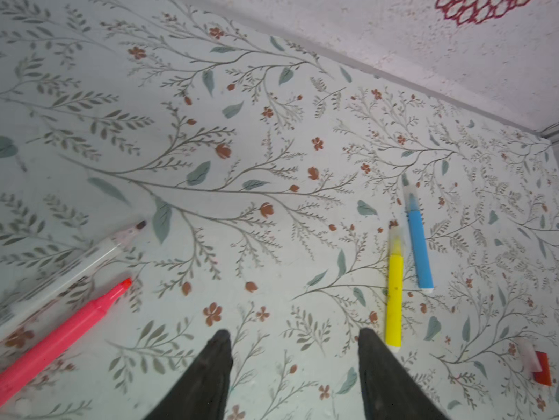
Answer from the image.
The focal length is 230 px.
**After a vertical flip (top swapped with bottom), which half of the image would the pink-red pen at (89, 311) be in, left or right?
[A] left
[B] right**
[A] left

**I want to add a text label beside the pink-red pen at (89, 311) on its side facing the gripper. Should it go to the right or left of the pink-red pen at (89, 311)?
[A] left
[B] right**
[B] right

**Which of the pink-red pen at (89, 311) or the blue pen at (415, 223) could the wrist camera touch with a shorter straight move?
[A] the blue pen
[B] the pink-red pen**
[B] the pink-red pen

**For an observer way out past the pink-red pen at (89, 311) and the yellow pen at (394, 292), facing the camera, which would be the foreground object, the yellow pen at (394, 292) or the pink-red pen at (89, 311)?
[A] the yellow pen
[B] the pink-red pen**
[A] the yellow pen

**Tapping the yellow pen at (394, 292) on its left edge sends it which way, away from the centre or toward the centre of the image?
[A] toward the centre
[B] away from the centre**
[B] away from the centre

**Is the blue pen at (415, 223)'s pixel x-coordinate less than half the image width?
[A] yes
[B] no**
[B] no

